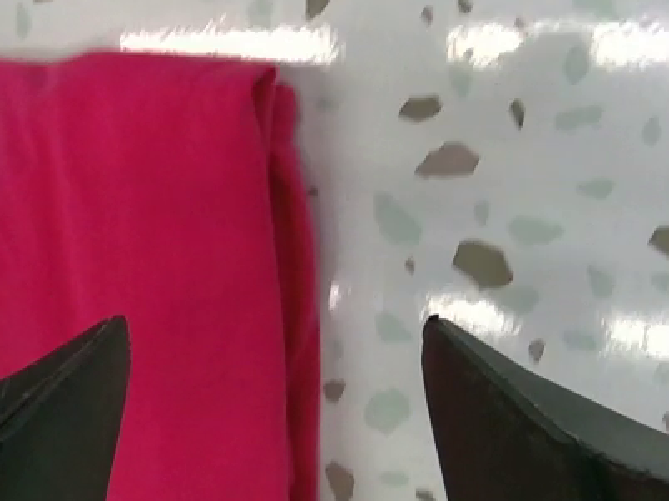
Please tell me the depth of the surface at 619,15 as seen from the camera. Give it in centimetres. Approximately 20.4 centimetres.
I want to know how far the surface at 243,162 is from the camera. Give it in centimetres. Approximately 21.2 centimetres.
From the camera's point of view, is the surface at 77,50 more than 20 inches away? No.
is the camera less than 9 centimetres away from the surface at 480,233 No.
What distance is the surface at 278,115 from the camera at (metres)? Approximately 0.227 metres.
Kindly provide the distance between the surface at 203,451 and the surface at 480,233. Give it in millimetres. Approximately 133 millimetres.
